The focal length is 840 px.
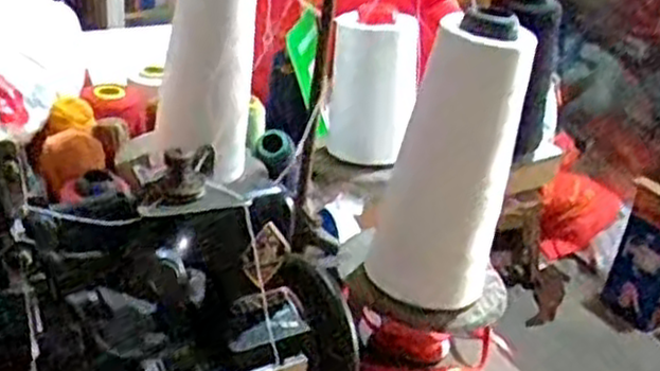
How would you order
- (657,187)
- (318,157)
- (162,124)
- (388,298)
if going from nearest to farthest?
(388,298)
(162,124)
(318,157)
(657,187)

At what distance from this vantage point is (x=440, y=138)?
47.1 cm

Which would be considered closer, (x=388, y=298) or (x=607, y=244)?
(x=388, y=298)

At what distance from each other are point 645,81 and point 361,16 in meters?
1.706

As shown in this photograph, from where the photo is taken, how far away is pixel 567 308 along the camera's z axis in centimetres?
204.0

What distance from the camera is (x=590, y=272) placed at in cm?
207.3

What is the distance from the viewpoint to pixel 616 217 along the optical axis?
1.997 meters

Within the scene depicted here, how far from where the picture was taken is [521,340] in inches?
80.62

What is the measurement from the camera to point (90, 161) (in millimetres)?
543

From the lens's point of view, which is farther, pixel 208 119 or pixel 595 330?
pixel 595 330

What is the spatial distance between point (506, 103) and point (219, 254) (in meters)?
0.172

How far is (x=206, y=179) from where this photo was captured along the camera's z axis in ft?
1.216

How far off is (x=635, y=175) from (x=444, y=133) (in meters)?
1.605

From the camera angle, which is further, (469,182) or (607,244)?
(607,244)

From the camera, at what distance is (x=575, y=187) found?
2.201 meters

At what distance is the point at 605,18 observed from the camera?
215.3 centimetres

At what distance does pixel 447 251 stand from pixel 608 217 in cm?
161.0

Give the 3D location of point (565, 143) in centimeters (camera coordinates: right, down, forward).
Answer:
(61.0, -10.8, 221.2)

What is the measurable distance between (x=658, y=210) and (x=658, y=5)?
50.3cm

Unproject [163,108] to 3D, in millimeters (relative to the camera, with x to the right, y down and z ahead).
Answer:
(-113, -52, 571)

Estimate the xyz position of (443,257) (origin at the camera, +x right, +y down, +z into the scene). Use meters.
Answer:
(0.067, 0.042, 0.498)

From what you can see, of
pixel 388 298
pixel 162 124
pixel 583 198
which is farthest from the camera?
pixel 583 198
